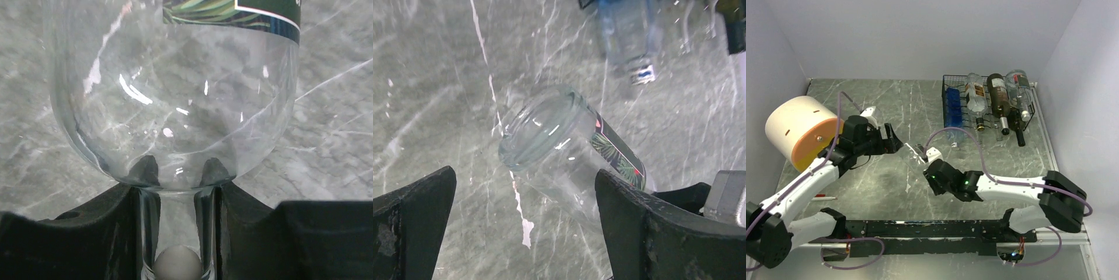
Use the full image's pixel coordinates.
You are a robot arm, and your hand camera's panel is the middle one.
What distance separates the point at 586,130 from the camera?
0.203 m

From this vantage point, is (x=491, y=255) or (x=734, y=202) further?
(x=491, y=255)

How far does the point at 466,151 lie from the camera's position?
0.266 m

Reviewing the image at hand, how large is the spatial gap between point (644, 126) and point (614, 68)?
10.9cm

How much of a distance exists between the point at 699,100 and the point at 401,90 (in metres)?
0.517

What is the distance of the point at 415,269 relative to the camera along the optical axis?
0.093 meters

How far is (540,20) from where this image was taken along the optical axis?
0.319m

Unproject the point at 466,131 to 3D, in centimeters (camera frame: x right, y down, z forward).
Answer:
(-10.2, -0.9, 26.6)

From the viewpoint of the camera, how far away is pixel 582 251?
0.356 meters

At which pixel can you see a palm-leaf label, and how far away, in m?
[616,156], 0.218 m

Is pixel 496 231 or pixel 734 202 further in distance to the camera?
pixel 496 231

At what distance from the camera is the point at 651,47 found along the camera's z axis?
1.054 ft

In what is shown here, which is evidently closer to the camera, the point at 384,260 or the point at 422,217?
the point at 384,260

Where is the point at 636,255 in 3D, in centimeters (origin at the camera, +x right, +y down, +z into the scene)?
(2.7, 4.1, 9.2)

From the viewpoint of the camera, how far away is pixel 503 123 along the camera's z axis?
290mm

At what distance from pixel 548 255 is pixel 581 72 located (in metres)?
0.249

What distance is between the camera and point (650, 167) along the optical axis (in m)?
0.437

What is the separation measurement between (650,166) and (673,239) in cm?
38.7
